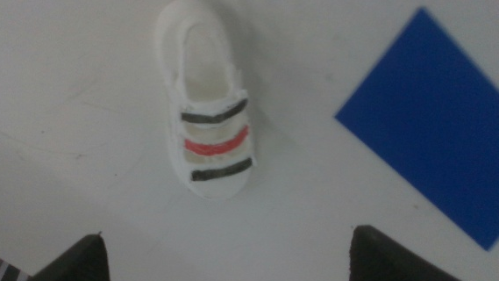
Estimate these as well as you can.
- measured fingertip distance to the shoe @ (210,131): 134 mm
